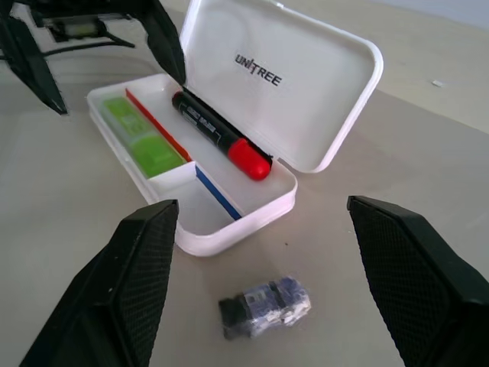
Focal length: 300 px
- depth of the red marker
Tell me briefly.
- 23.5 cm from the camera.
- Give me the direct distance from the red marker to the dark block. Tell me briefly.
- Straight line: 13.8 cm.
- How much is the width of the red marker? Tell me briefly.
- roughly 1.7 cm
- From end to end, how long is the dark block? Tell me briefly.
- Maybe 4.3 cm.
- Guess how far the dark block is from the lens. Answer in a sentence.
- That's 14.1 cm.
